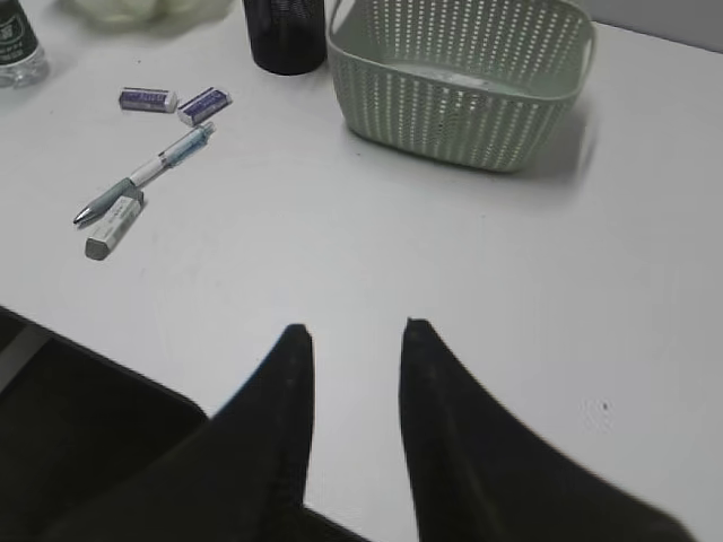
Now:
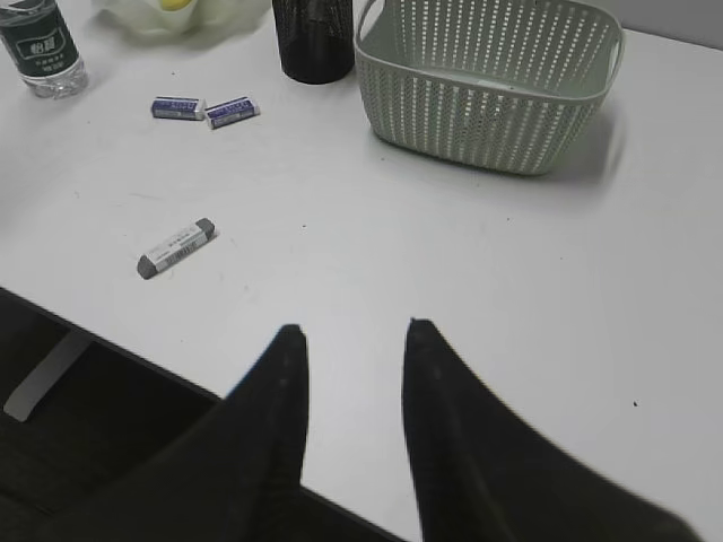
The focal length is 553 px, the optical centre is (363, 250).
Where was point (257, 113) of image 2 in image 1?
[228, 102]
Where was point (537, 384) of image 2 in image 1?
[510, 383]
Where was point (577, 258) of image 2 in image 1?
[550, 256]
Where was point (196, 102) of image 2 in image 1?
[165, 94]
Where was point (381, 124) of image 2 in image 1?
[355, 119]
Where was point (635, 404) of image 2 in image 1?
[604, 406]
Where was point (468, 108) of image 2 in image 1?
[443, 106]
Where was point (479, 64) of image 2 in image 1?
[453, 58]
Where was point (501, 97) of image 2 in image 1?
[475, 96]
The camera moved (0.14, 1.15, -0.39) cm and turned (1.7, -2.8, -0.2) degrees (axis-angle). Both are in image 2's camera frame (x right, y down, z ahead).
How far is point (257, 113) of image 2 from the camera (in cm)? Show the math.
Same point in image 1: (228, 102)
Lens distortion: small
Corrected for the turn = (228, 102) rotated by (-1.7, 2.8, 0.2) degrees = (258, 120)
Parallax in y = 120 − 113 = 7 px, too small to triangulate
Depth by eye ≈ 52.9 cm
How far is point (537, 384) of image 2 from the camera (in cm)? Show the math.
Same point in image 1: (510, 383)
Lens distortion: small
Corrected for the turn = (510, 383) rotated by (-1.7, 2.8, 0.2) degrees = (540, 403)
Parallax in y = 403 − 384 = 19 px
Pixels from centre = 403 − 250 = 153 px
Depth = (focal length × move down − pixels from centre × move ahead) ÷ parallax = (553 × 1.15 − 153 × (-0.39)) ÷ 19 = (635.95 − (-59.67)) ÷ 19 = 695.62 ÷ 19 = 36.6 cm
